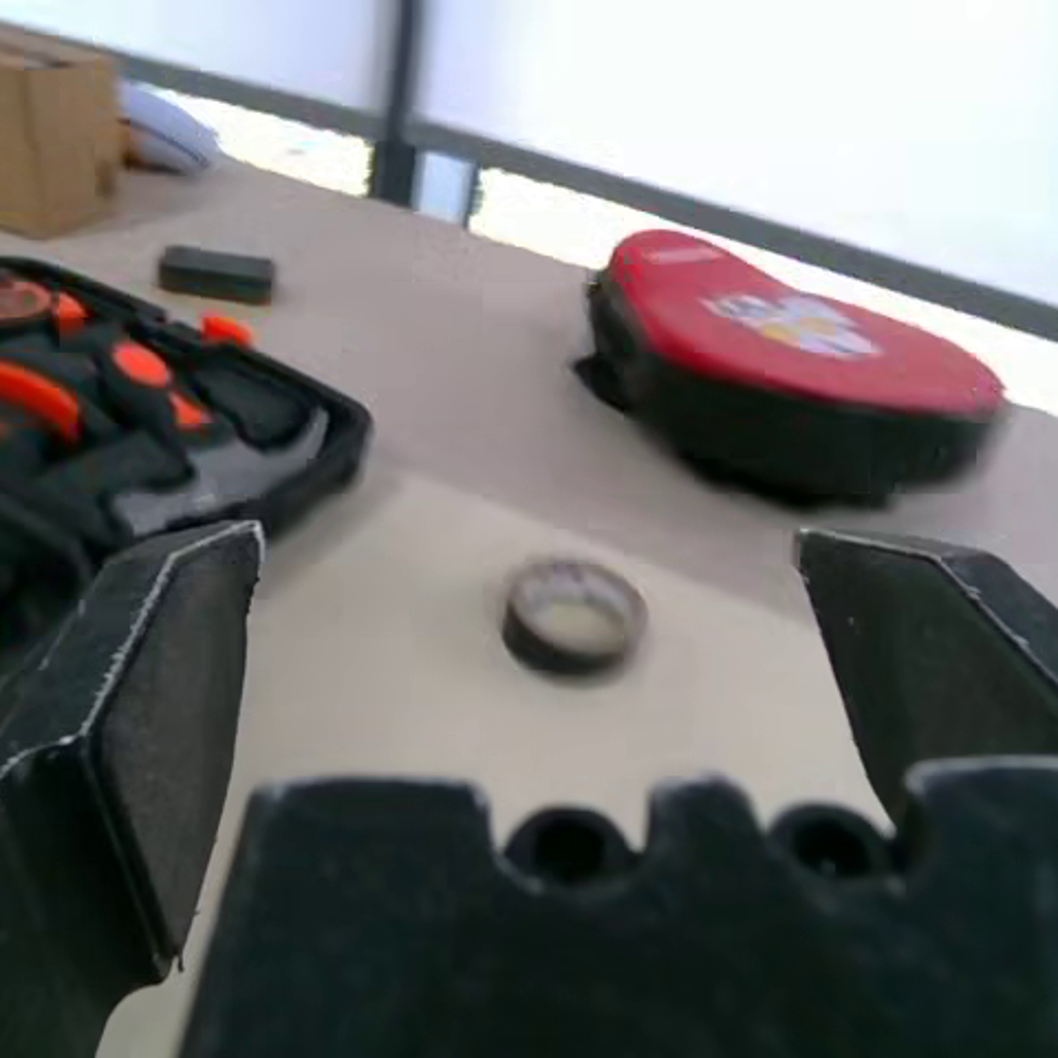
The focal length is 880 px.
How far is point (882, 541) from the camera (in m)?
0.086
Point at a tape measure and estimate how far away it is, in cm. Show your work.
Location: (574, 622)
Opposite edges: (507, 608), (642, 629)
Span in the image = sqrt((642 - 507)^2 + (629 - 608)^2) = 137 px
True span: about 5.3 cm
Depth = focal length * true span / span in the image = 880 * 5.3 / 137 = 34.0 cm
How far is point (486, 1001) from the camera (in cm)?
4.0
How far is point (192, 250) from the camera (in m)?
0.536
